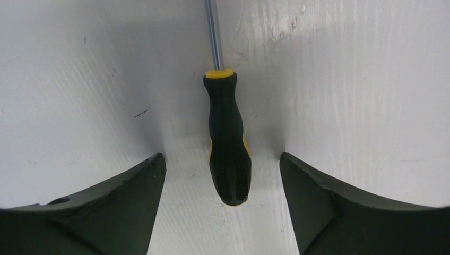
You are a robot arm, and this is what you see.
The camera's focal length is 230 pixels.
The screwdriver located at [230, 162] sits 2 cm from the gripper's fingertips.
